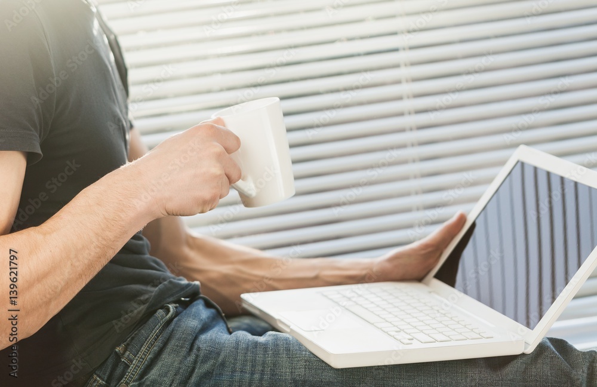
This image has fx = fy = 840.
how far is it the spot at pixel (516,67) to the laptop keyboard @ (406,315)
55.3 centimetres
Could you estimate how far the white ceramic mug @ (261,151) is from the camera?
88.3 centimetres
Measured from the camera, is the spot at pixel (279,45) farther than the laptop keyboard @ (406,315)?
Yes
From the trackpad @ (319,319), how far is the white ceramic mug @ (261,151)?
20.7 centimetres
If you measured straight from the spot at pixel (401,276) to the spot at pixel (279,45) with a ruler, what would you get?
41.5 centimetres
distance camera the trackpad @ (319,319)
95.0 centimetres
Work out whether the spot at pixel (401,276) or the spot at pixel (516,67) is the more distant one.
The spot at pixel (516,67)
Let me know the depth of the spot at pixel (570,30).
132.2 centimetres
